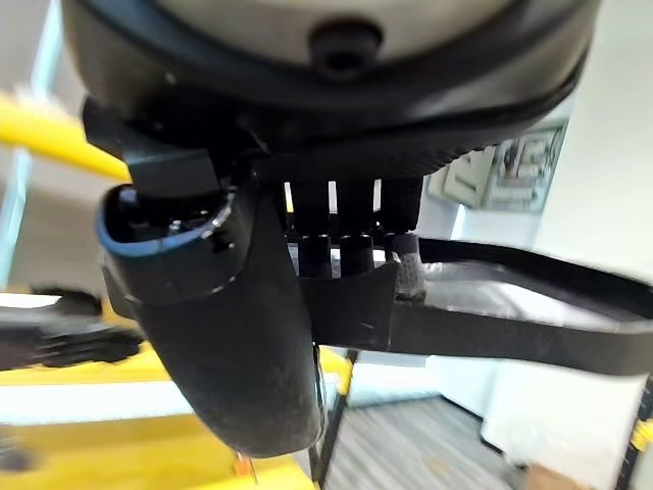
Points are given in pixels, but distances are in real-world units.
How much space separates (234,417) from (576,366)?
0.11 meters

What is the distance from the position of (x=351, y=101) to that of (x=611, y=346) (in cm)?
11.4

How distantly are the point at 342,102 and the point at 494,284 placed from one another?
0.475 feet

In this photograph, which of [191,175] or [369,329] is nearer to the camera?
[191,175]

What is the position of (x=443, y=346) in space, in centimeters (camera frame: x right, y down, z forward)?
(3.7, 2.9, 9.5)

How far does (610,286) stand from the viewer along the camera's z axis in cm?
15.8

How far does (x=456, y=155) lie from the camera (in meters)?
0.07

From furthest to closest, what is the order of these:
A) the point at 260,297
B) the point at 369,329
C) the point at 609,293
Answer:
the point at 609,293
the point at 369,329
the point at 260,297

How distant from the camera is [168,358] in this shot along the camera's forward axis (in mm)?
65

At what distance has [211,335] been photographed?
2.46 inches

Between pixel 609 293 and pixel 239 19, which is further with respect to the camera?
pixel 609 293

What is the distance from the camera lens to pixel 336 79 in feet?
0.15

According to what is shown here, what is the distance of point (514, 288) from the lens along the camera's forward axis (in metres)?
0.17

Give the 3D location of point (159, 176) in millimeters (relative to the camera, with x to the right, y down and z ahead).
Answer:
(-30, -14, 55)

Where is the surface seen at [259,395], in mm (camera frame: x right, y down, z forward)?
(-16, 34, 73)

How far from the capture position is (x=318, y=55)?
1.74 inches

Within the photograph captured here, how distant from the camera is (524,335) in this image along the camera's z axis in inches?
3.72

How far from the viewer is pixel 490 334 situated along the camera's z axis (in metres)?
0.09

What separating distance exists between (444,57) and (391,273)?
0.05 meters

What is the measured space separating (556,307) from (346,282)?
0.424ft

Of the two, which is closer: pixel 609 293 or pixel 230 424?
pixel 230 424

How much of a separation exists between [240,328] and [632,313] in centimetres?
19.6

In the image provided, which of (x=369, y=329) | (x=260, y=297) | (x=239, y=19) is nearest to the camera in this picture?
(x=239, y=19)
